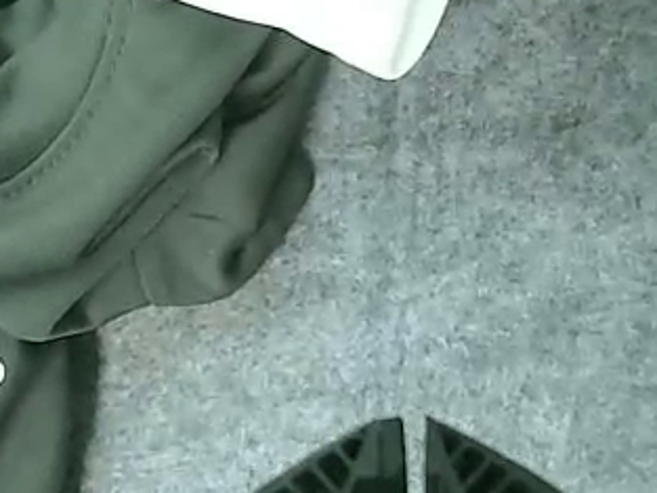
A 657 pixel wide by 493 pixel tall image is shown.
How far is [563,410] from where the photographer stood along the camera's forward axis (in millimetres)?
233

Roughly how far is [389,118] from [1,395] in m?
0.113

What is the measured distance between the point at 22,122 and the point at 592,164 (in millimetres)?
128

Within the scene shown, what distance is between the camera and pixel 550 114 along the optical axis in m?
0.224

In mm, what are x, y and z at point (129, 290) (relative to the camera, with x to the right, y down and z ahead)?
(-46, 10, 230)

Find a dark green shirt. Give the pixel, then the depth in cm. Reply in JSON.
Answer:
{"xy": [22, 156], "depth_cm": 21.2}

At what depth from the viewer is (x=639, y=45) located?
0.217 metres

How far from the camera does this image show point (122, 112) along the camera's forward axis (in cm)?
21.2

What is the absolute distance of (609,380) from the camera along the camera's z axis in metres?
0.230

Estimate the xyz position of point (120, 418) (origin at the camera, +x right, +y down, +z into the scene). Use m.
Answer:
(-0.055, 0.046, 0.261)

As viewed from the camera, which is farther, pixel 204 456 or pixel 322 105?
pixel 204 456

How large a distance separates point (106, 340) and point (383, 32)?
125 mm

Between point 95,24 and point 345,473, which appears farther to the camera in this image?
point 95,24

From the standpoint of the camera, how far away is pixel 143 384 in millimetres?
258

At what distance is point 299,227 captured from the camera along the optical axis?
0.241m

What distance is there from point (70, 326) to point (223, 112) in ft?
0.208

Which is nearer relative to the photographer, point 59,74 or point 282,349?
point 59,74

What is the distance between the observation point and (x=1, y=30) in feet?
0.722
